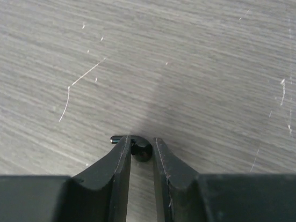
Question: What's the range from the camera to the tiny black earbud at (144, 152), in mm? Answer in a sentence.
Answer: The distance from the camera to the tiny black earbud at (144, 152) is 145 millimeters.

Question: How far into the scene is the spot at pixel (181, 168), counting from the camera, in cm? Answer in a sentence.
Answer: The estimated depth of the spot at pixel (181, 168) from the camera is 8.9 centimeters.

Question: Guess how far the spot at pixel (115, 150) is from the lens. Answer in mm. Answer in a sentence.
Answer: From the lens, the spot at pixel (115, 150) is about 114 millimeters away.

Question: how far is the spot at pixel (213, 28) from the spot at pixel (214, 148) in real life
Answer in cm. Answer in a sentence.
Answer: From the spot at pixel (214, 148) to the spot at pixel (213, 28) it is 8.7 centimeters.

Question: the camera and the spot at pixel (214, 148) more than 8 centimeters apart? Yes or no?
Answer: yes

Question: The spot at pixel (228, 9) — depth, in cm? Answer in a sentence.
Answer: The camera sees the spot at pixel (228, 9) at a depth of 15.7 centimeters.

